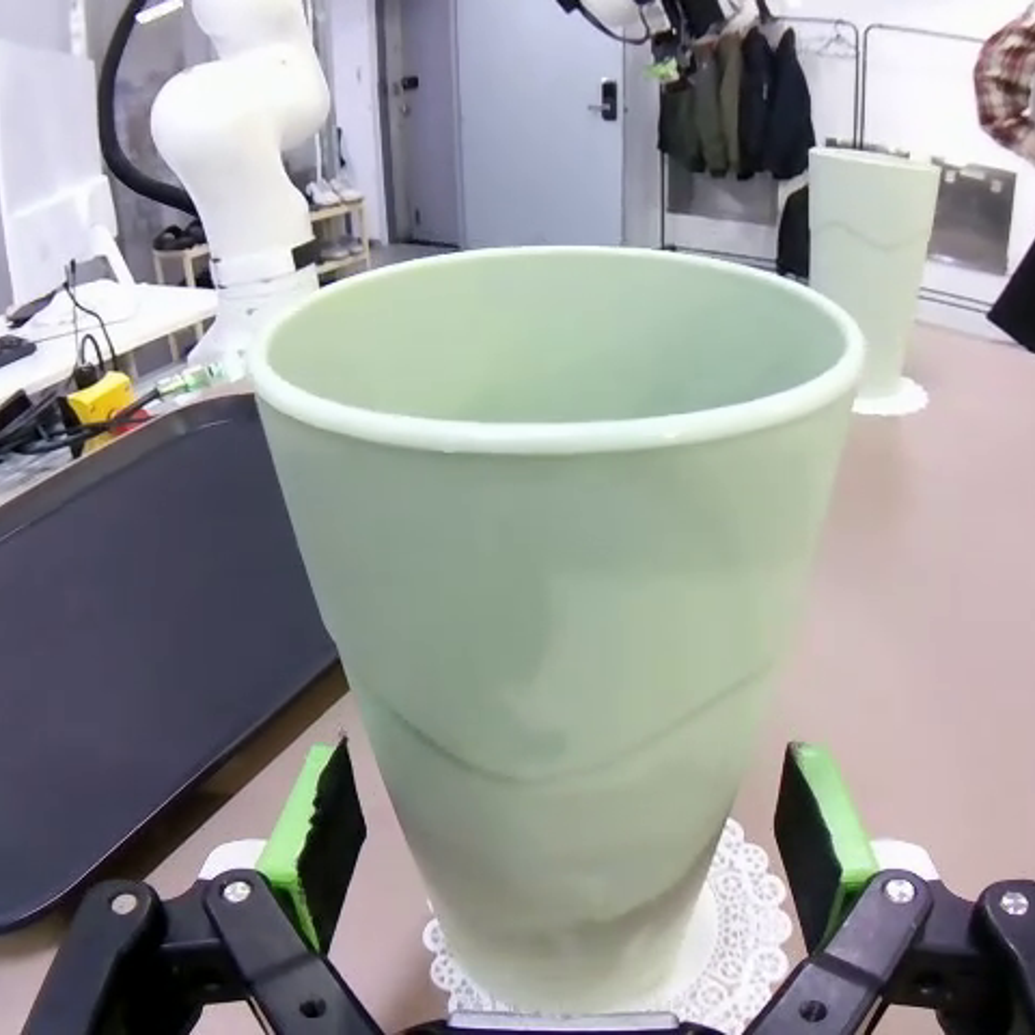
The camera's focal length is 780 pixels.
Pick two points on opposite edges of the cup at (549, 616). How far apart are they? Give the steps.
Physical size ≈ 6.8 cm
Edge pixels: (303, 554), (776, 674)
Size in pixels = √((776 - 303)² + (674 - 554)²) = 488 px
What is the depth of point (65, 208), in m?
0.897
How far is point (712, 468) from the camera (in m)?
0.077
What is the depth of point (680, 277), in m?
0.135
